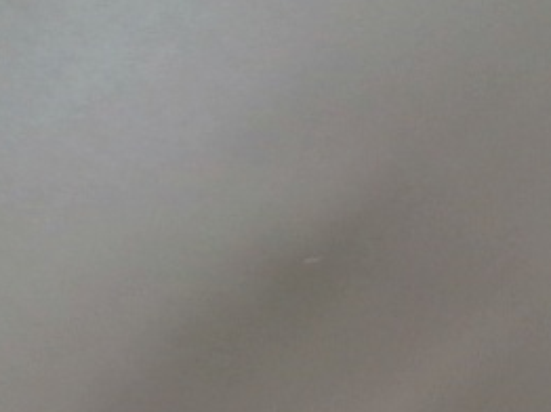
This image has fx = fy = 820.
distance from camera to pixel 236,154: 495 mm
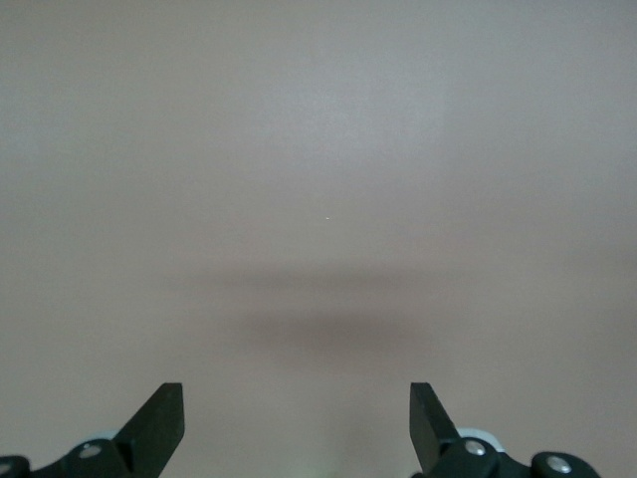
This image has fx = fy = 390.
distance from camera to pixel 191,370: 634 mm
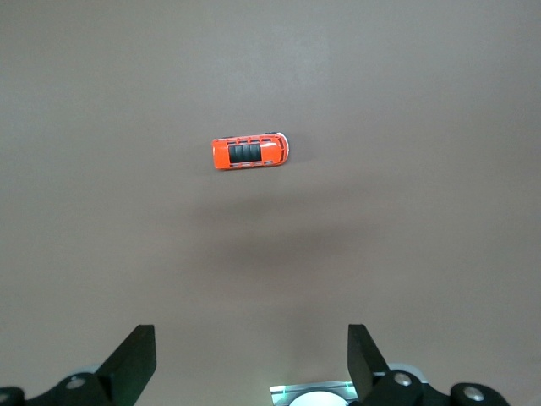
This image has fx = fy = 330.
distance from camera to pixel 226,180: 582 mm
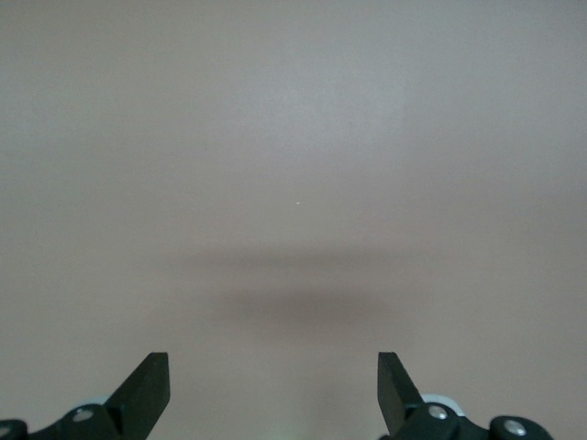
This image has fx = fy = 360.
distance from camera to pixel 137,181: 591 mm
